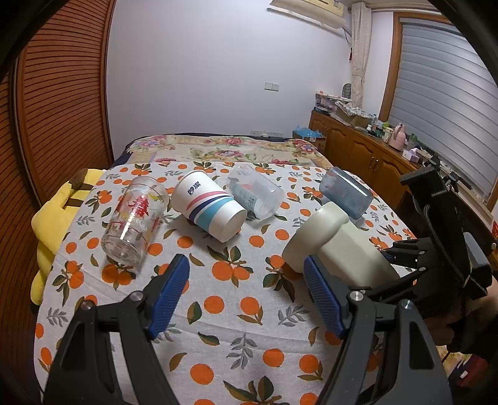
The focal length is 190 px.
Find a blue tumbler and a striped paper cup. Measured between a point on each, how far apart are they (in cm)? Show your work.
Blue tumbler: pixel (345, 193), depth ≈ 32.1 cm
Striped paper cup: pixel (209, 209), depth ≈ 22.2 cm
Gap across the image ≈ 22.9 cm
Depth gap = 32.1 - 22.2 = 9.9 cm
Total distance = √(gap across the image² + depth gap²) = √(22.9² + 9.9²) = 24.9 cm
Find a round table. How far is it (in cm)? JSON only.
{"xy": [237, 336], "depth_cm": 15.3}
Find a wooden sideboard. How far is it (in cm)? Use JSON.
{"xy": [367, 159], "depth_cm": 140.4}
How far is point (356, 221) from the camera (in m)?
0.333
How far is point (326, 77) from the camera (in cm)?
183.8
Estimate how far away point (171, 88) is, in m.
1.636
